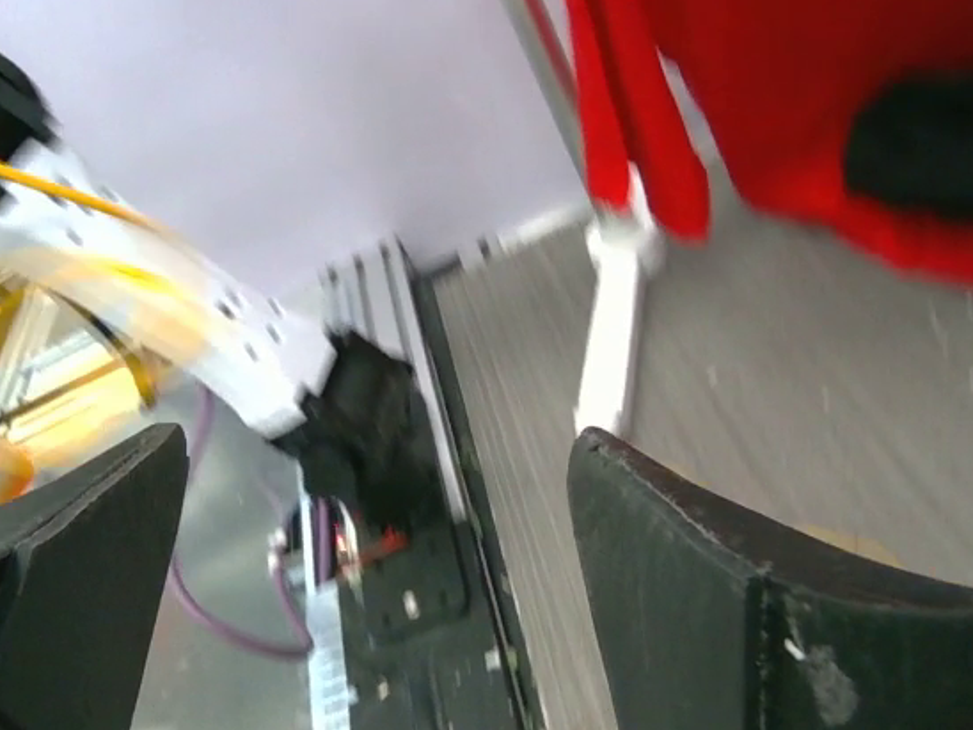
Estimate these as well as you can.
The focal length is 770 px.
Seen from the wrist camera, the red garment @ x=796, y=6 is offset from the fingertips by 9.3 in to the right.
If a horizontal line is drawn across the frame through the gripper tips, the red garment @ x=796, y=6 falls above it.
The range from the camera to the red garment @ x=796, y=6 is 17.0 in.
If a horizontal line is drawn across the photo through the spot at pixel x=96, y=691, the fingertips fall above it.
